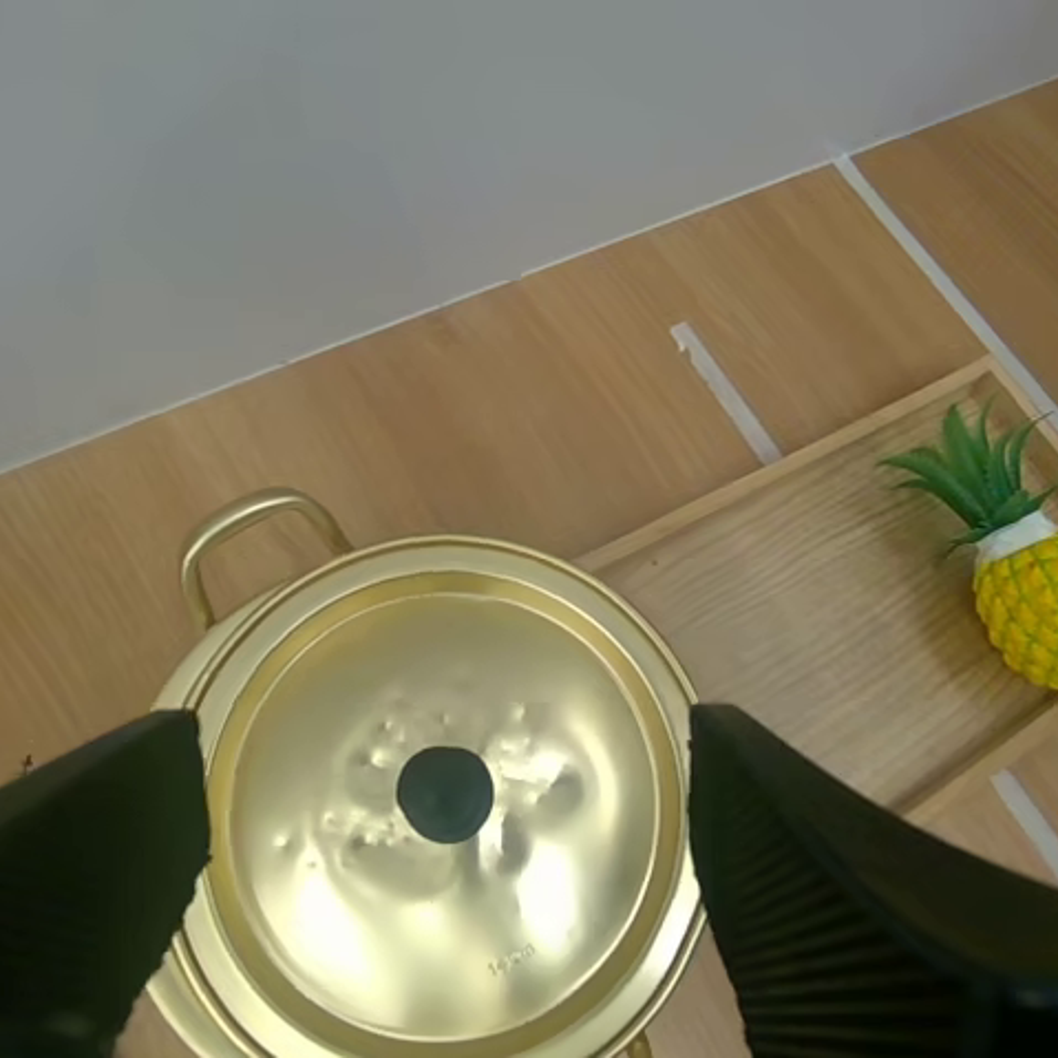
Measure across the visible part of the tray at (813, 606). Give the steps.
Physical size ~ 15.9 cm
Edge pixels: (790, 456), (1021, 755)
Size in the image = sqrt((1021 - 790)**2 + (755 - 456)**2) = 378 px
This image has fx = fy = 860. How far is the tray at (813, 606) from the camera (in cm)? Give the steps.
Depth = focal length * physical size / size in the image = 860 * 15.9 / 378 = 36.2 cm
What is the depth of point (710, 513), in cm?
37.7
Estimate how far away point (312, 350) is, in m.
0.397
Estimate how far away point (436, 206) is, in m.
0.349
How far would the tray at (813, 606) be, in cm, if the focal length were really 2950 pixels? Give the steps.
Depth = focal length * physical size / size in the image = 2950 * 15.9 / 378 = 124.1 cm
